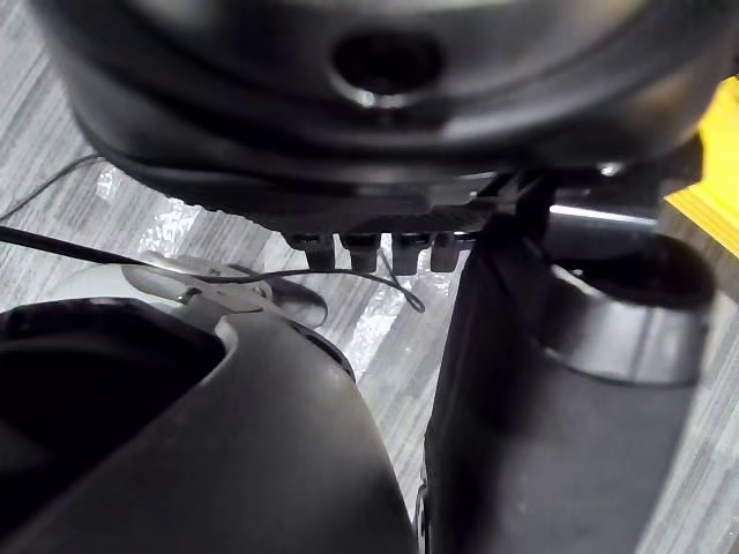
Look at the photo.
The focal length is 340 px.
Operator: What's the depth of point (409, 351) in this frame?
Robot: Approx. 65.1 cm.
Operator: How long would a straight line from point (409, 351) to point (193, 402) be?
Robot: Approx. 58.8 cm.
Operator: what is distance between point (216, 320) and point (139, 201)
Robot: Approx. 59.0 cm.
Operator: Determine whether point (139, 201) is positioned at a distance of less than 40 cm from the camera. Return a boolean.
Robot: False
